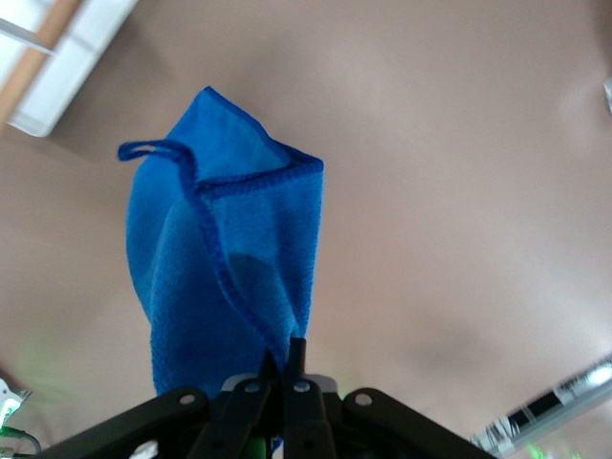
How far is it from the towel at (219, 268) over to point (215, 120)? Round it. ~9 centimetres
Where along the depth axis is the towel at (219, 268), counting from the camera? Round it. ~14 centimetres
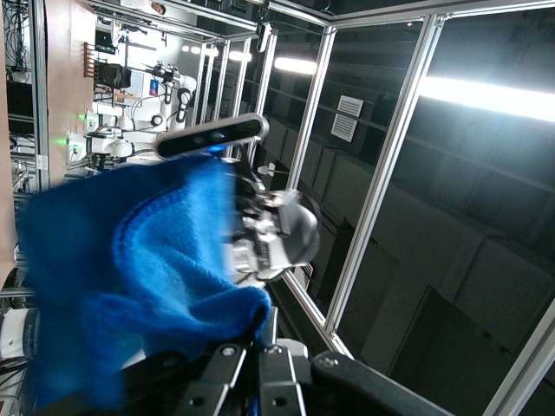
How far is it from the towel at (148, 251) over to point (153, 308)? Round it. ~2 centimetres
Where along the depth axis is point (112, 302), counting from the camera? Round it. ~11 centimetres
